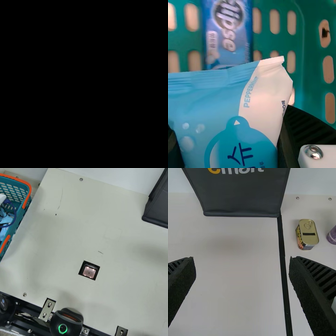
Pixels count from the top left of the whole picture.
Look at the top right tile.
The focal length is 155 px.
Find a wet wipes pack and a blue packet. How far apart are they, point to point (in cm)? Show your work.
Wet wipes pack: pixel (225, 130), depth ~ 8.3 cm
Blue packet: pixel (227, 39), depth ~ 11.2 cm
Offset across the image ~ 5.9 cm
Depth offset = 11.2 - 8.3 = 2.9 cm
Total distance = sqrt(offset across the image**2 + depth offset**2) = sqrt(5.9**2 + 2.9**2) = 6.6 cm
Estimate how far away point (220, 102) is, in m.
0.086
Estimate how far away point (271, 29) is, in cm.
14.0
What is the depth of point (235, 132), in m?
0.083
